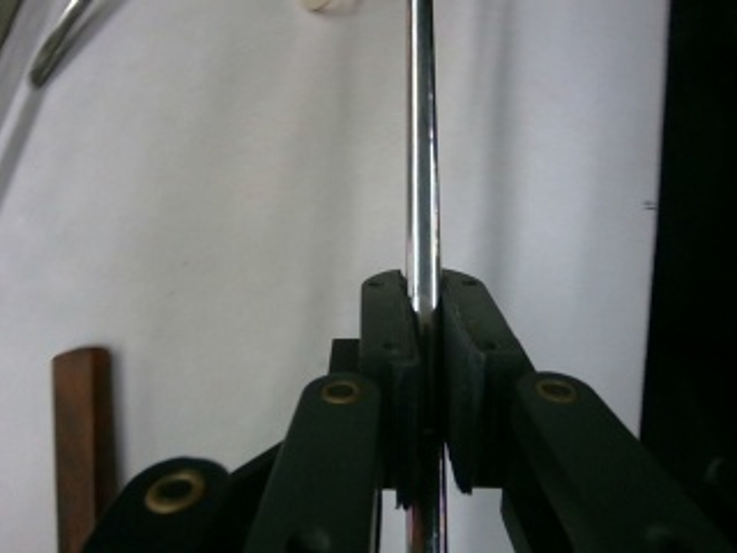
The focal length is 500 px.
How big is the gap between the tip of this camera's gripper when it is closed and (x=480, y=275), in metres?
0.042

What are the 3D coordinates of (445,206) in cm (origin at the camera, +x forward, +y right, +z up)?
(15.6, 2.4, 2.2)

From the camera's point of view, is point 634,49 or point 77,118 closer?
point 634,49

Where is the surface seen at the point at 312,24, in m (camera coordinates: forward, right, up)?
(0.183, -0.021, 0.092)

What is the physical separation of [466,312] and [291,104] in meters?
0.118

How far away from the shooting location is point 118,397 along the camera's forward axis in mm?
156

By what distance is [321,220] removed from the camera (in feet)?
0.529

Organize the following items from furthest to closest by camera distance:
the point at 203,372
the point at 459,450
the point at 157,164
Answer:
1. the point at 157,164
2. the point at 203,372
3. the point at 459,450

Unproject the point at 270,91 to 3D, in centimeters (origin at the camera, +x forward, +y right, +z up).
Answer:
(17.8, -3.5, 6.6)

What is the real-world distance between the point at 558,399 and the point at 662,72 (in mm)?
138

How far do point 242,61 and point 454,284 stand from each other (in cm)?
13.2

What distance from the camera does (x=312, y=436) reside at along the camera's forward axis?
0.061 meters

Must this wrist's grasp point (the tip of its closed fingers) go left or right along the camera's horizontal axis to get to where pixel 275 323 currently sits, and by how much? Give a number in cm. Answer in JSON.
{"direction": "left", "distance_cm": 4.0}

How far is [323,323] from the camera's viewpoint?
152mm

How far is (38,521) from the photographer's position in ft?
0.490

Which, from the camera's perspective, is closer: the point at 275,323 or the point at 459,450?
the point at 459,450

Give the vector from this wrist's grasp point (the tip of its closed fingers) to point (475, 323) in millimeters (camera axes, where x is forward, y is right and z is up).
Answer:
(-30, 6, 0)

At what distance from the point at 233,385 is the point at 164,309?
35 mm

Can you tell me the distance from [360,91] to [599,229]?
9.1 centimetres

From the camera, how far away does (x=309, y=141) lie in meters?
0.170

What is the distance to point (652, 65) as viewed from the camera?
15.8cm

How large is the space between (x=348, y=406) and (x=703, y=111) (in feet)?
0.502

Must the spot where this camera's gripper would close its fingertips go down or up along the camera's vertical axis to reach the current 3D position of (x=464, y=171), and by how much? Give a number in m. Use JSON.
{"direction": "up", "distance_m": 0.041}

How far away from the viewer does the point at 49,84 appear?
194mm

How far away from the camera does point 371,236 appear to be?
0.515 feet

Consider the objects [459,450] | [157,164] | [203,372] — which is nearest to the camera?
[459,450]

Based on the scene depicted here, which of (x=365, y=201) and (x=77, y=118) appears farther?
(x=77, y=118)
